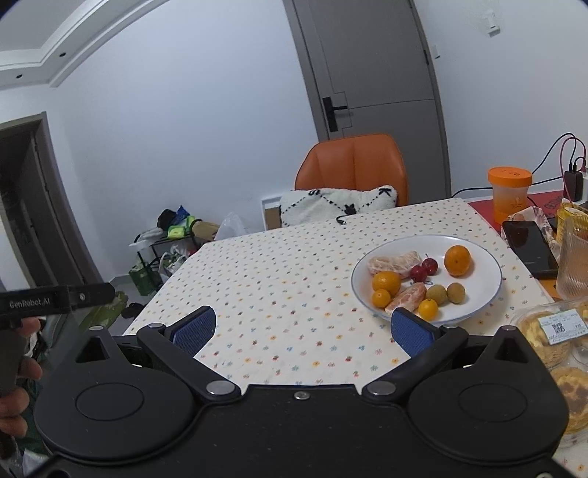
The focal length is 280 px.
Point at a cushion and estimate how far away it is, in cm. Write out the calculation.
Location: (339, 203)
Edge pixels: (280, 210), (397, 191)
Apparent size = sqrt((397 - 280)**2 + (210 - 191)**2) = 119 px
Real size ~ 46.4 cm
Depth = focal length * real size / apparent size = 280 * 46.4 / 119 = 109.2 cm
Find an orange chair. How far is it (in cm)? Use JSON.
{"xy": [352, 164], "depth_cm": 109.6}
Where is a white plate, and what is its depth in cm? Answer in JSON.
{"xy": [484, 290], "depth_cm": 29.2}
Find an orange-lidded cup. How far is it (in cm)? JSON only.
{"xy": [509, 192], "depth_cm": 41.9}
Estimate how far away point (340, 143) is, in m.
1.120
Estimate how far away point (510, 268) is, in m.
0.326
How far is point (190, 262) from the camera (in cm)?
66.5
